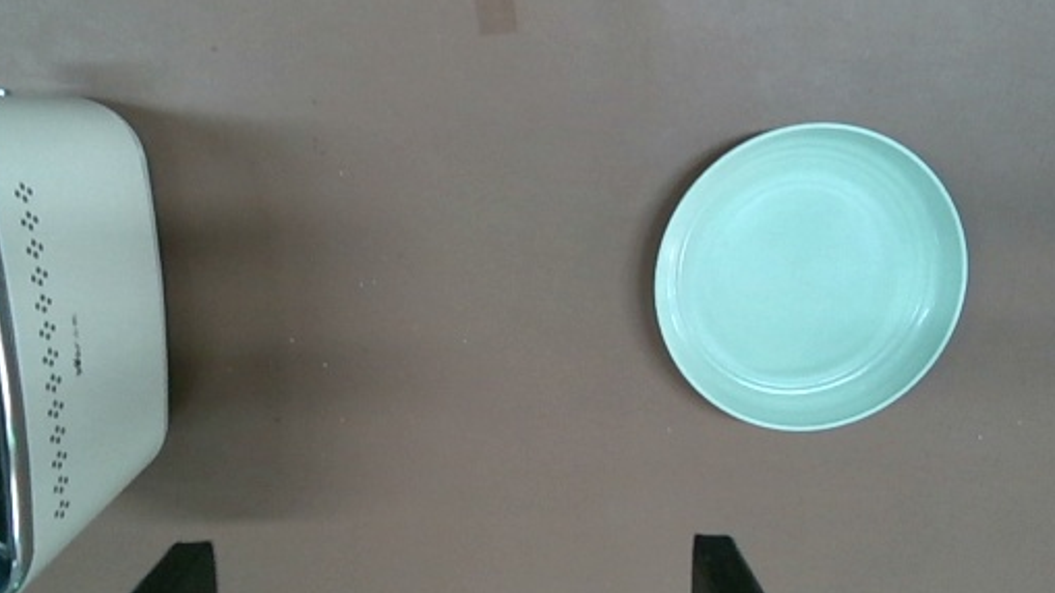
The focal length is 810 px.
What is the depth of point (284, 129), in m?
0.509
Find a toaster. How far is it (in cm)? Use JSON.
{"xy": [3, 343], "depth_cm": 35.0}
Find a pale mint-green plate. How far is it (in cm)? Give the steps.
Location: (815, 260)
Opposite edges: (698, 389), (924, 164)
Size in pixels = sqrt((924 - 698)^2 + (389 - 164)^2) = 319 px
Physical size: about 19.8 cm
Distance = focal length * physical size / size in pixels = 810 * 19.8 / 319 = 50.3 cm
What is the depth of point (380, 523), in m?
0.559
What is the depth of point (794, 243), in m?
0.518
